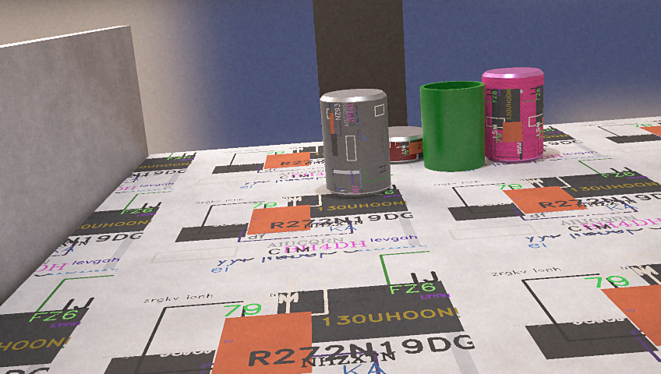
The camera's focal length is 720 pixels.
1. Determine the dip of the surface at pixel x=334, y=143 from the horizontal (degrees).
90 degrees
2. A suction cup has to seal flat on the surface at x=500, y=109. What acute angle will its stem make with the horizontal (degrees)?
0 degrees
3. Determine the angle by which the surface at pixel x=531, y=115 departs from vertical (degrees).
0 degrees
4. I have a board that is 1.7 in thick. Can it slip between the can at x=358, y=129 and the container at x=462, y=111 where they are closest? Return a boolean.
true
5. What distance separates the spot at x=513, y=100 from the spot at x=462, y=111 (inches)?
2.7 in
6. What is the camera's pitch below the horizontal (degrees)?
15 degrees
